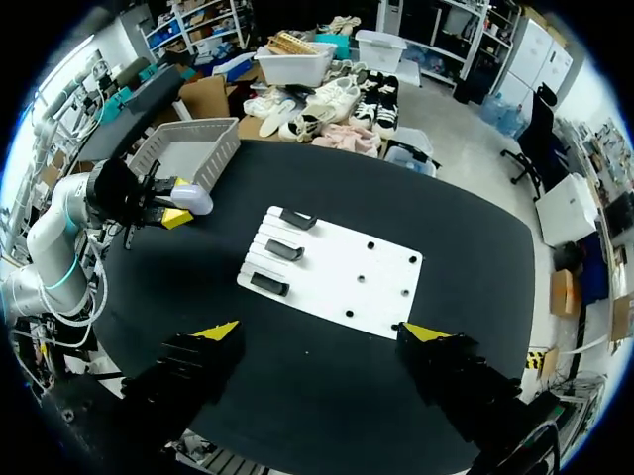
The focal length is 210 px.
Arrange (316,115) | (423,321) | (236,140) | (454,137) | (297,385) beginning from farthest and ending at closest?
(454,137)
(316,115)
(236,140)
(423,321)
(297,385)

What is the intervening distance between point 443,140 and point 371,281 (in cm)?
185.8

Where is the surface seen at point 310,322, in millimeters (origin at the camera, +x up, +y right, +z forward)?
(-121, -18, 327)

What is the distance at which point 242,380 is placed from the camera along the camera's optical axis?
0.968 feet

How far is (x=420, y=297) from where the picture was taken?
1.090 ft

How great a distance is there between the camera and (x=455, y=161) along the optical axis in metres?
1.394

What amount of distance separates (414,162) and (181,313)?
129.1 cm

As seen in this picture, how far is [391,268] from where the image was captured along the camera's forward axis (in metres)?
0.343

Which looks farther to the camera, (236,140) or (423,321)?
(236,140)

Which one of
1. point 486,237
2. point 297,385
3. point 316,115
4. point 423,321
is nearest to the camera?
point 297,385

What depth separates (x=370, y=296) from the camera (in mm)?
330

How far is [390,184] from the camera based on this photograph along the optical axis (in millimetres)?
407

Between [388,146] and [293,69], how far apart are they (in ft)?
2.428

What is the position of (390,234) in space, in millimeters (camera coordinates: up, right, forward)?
(27, 128, 371)

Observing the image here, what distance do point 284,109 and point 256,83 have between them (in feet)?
3.751

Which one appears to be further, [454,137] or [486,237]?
[454,137]

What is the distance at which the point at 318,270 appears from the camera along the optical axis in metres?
0.346

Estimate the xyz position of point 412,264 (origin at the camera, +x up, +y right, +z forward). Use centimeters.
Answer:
(-2.9, 16.1, 34.4)

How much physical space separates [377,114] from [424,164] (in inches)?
19.81

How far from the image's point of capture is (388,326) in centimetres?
31.3

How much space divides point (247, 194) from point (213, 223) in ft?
0.306

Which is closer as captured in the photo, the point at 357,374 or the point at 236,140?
the point at 357,374

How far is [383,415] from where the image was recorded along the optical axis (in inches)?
10.54
